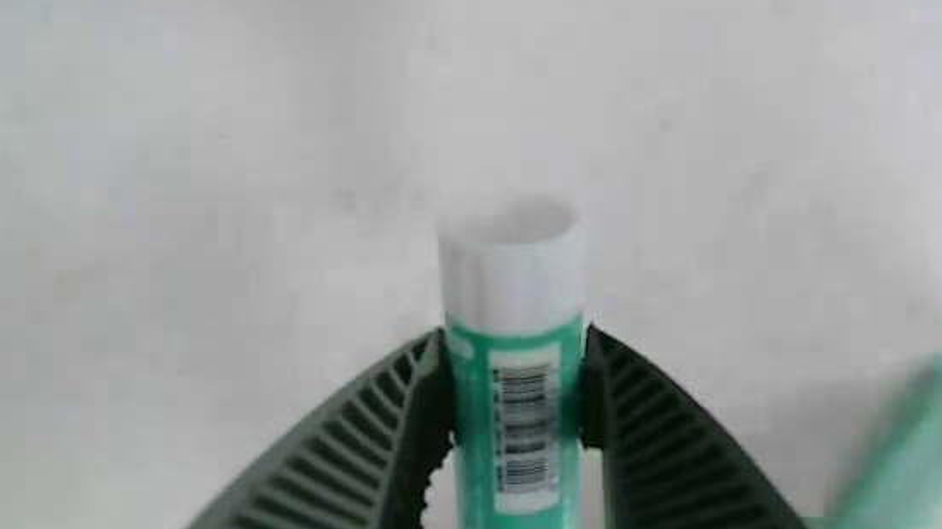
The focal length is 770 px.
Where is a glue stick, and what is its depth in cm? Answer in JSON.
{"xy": [511, 261], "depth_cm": 10.7}
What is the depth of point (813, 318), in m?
0.221
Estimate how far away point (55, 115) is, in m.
0.189
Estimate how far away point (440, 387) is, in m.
0.119
